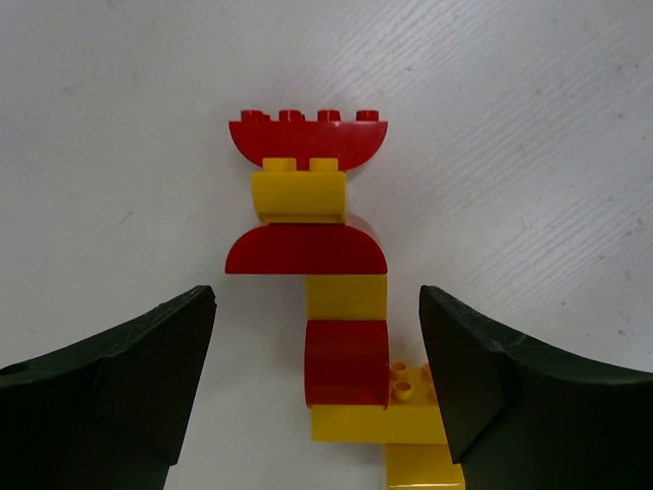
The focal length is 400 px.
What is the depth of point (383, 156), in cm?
18.4
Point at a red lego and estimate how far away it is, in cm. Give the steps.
Location: (352, 142)
Edge pixels: (233, 139), (383, 139)
Size in the image = 383 - 233 = 150 px
Actual size ≈ 5.9 cm
Depth = focal length * actual size / size in the image = 400 * 5.9 / 150 = 15.7 cm
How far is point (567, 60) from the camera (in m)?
0.170
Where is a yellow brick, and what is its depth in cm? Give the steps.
Location: (334, 296)
Edge pixels: (307, 297), (387, 297)
Size in the image = 387 - 307 = 80 px
Actual size ≈ 3.1 cm
Depth = focal length * actual size / size in the image = 400 * 3.1 / 80 = 15.5 cm
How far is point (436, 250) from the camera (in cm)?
19.4
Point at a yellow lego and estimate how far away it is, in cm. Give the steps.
Location: (289, 194)
Edge pixels: (251, 190), (345, 190)
Size in the image = 345 - 251 = 94 px
Actual size ≈ 3.2 cm
Depth = focal length * actual size / size in the image = 400 * 3.2 / 94 = 13.6 cm
